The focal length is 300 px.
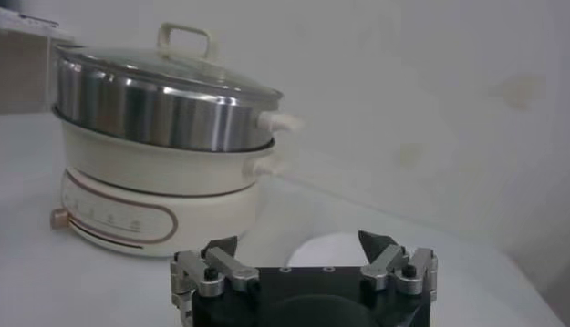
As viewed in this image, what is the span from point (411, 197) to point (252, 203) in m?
0.412

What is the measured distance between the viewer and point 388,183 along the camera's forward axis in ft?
2.262

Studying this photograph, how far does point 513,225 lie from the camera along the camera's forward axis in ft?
2.026

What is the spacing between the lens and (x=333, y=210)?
63.9 centimetres

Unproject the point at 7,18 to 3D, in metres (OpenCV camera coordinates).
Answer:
(-0.740, -0.386, 0.809)

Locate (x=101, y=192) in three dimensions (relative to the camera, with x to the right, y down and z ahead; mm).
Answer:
(-205, 33, 333)

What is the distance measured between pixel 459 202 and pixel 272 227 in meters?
0.421

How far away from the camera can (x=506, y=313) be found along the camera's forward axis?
1.361 feet

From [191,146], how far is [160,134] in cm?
3.4

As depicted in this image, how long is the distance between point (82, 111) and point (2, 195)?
25.3 cm

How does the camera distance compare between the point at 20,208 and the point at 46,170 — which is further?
the point at 46,170

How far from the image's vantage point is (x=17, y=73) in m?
0.961

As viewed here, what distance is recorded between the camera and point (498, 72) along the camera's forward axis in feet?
1.884

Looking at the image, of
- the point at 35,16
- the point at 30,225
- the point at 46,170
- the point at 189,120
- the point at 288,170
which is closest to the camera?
the point at 189,120

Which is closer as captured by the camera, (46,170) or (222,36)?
(46,170)

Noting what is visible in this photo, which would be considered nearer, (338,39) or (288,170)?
(338,39)

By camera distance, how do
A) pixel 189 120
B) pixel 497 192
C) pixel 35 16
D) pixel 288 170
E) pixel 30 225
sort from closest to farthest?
1. pixel 189 120
2. pixel 30 225
3. pixel 497 192
4. pixel 288 170
5. pixel 35 16

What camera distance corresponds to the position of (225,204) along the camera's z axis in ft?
1.260

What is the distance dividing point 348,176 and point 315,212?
6.05 inches

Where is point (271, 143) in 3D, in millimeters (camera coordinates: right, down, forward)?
(-19, -28, 423)

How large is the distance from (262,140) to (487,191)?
1.689 ft

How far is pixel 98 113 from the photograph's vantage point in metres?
0.305

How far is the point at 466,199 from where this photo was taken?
2.097 feet
